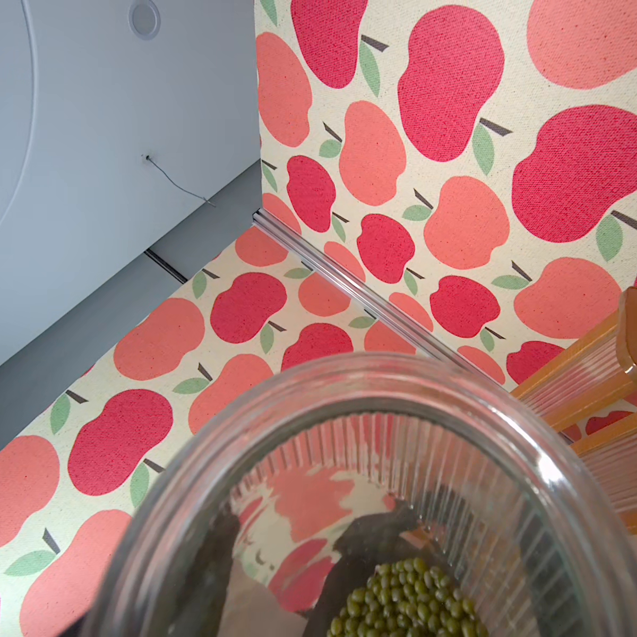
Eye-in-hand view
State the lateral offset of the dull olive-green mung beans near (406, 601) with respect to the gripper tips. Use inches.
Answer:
right 0.3 inches
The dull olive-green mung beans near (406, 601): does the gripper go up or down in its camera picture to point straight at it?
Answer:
down
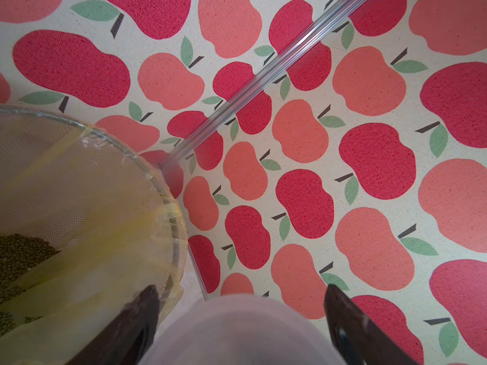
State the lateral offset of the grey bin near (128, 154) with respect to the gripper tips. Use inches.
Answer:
left 6.1 inches
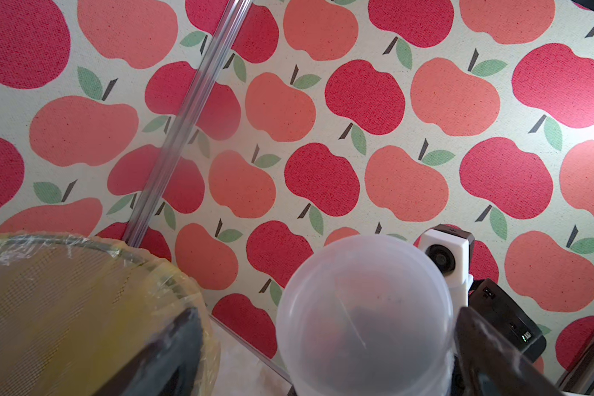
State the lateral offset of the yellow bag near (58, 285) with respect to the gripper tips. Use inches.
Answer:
left 10.9 inches
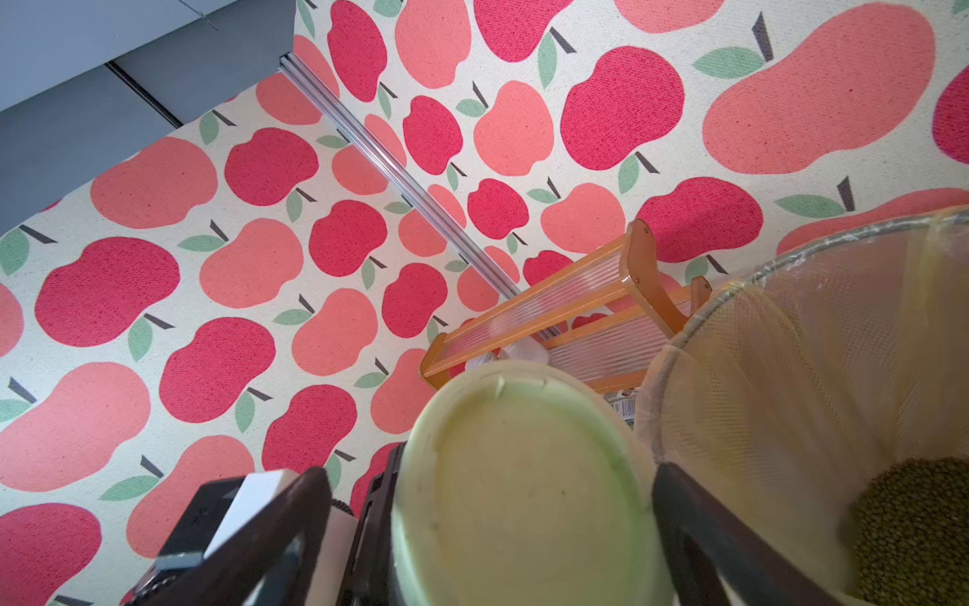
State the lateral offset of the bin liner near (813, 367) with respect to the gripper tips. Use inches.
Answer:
right 10.8 inches
